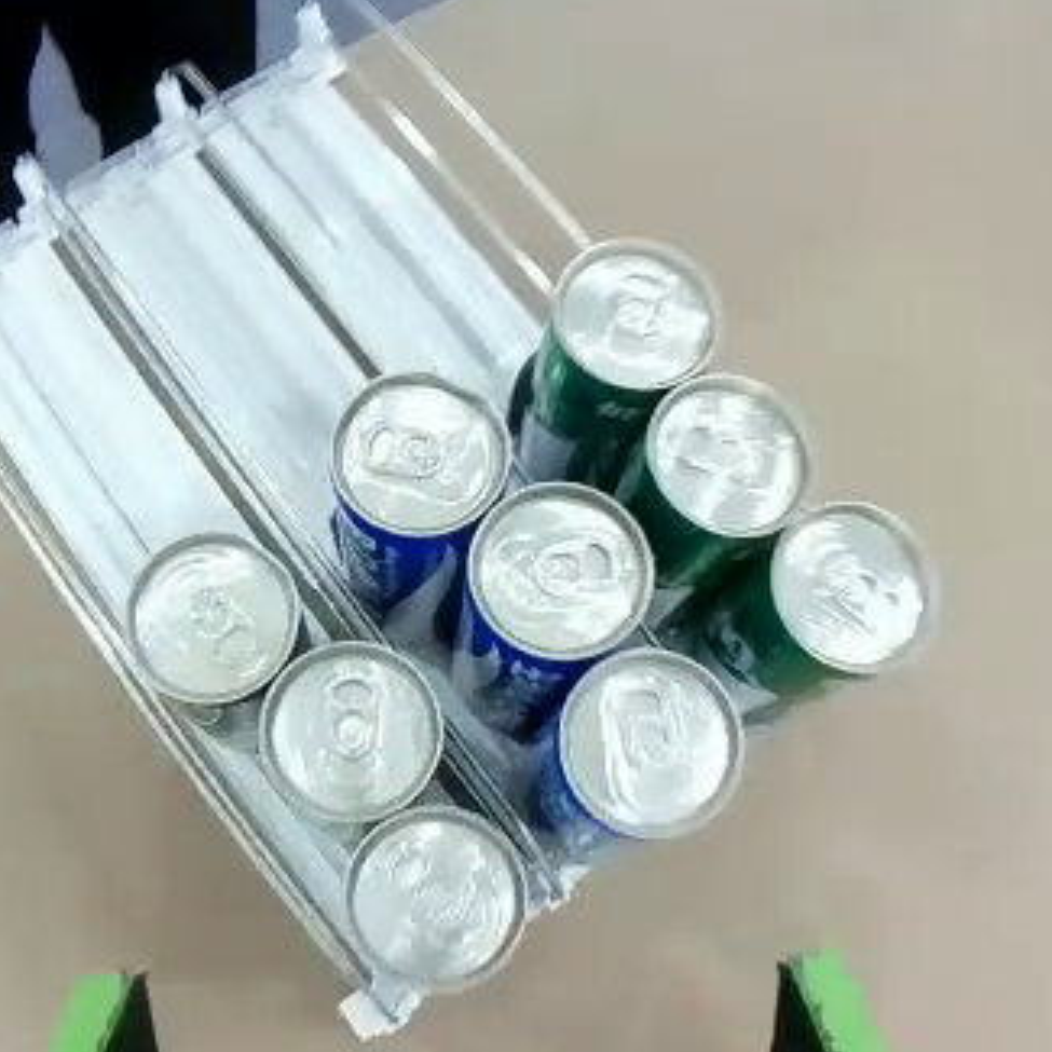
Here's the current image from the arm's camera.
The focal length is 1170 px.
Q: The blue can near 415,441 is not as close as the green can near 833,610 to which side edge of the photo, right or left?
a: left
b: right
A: b
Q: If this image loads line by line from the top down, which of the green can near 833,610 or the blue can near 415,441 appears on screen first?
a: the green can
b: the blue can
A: b
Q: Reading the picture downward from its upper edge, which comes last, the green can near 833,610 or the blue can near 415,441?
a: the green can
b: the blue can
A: a
